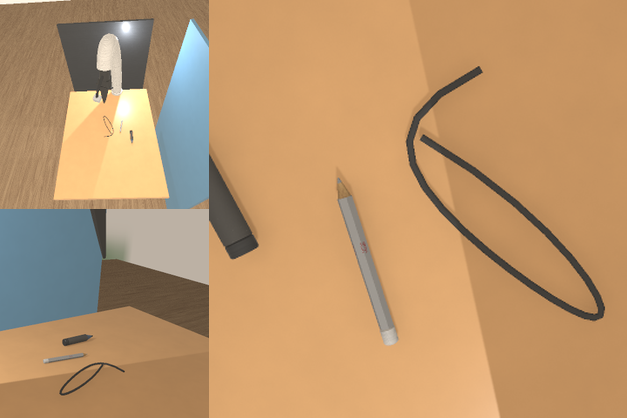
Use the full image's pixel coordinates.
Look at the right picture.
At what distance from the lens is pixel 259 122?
38.2cm

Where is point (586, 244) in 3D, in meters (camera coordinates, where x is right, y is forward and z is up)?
(0.106, 0.364, -0.022)

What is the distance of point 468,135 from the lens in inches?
14.27

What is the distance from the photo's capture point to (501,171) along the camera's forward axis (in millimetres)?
363

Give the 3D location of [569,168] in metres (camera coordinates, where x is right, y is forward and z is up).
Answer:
(0.093, 0.356, 0.025)

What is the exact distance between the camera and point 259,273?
0.402m

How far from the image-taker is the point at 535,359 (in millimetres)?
384

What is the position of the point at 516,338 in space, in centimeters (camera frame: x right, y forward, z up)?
(6.4, 38.3, -8.4)

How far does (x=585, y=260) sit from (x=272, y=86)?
22.2cm

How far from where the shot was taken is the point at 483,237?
1.225ft

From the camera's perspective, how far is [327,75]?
36.9 centimetres

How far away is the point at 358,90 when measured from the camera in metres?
0.368

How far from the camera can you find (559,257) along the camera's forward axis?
14.49 inches
